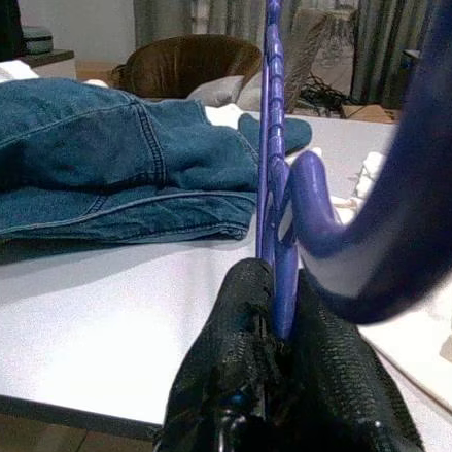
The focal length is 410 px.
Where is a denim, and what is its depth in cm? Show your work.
Position in the image: (43, 159)
Edges: (78, 237), (83, 85)
Span in pixels = √((83 - 78)² + (237 - 85)²) = 152 px
Actual span ≈ 12.6 cm
Distance = focal length × actual span / span in pixels = 410 × 12.6 / 152 = 34.0 cm
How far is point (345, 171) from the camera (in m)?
0.53
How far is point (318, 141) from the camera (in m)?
0.63
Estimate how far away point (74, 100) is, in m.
0.32
